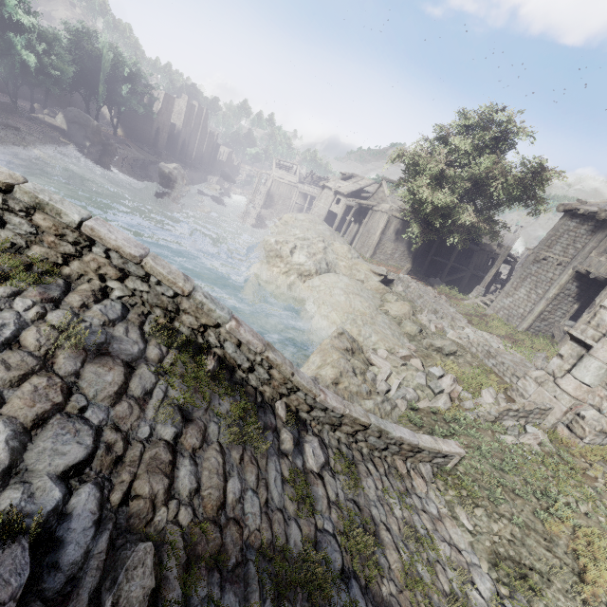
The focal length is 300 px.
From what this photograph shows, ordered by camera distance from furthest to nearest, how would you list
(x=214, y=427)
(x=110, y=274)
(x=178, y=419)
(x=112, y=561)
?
(x=110, y=274) > (x=214, y=427) > (x=178, y=419) > (x=112, y=561)

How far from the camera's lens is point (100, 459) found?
8.08 feet

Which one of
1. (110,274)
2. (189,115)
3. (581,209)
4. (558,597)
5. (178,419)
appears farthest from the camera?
(189,115)

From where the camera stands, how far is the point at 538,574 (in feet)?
18.1

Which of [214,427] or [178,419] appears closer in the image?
[178,419]

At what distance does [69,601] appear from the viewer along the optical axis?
180 cm

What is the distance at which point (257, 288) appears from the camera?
1633cm

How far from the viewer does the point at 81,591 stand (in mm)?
1865

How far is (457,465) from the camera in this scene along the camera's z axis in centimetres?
735

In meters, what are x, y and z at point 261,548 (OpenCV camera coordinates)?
(-0.43, 2.48, 3.07)

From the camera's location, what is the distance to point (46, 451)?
2.23 metres

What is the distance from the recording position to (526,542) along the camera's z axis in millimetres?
5965

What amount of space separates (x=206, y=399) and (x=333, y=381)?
15.9 ft

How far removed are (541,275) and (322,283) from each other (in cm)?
1309

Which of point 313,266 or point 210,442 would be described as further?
point 313,266

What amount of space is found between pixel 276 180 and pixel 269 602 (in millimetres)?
60249

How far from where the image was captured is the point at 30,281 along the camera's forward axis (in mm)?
3264

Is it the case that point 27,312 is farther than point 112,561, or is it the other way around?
point 27,312

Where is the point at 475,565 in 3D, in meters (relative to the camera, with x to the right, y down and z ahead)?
(3.06, 4.67, 5.40)

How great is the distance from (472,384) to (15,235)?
12.0 meters

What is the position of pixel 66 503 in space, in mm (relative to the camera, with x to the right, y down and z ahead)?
(-1645, 1388, 2109)

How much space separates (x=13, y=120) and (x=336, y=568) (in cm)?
4000

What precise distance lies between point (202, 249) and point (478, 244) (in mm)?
26600
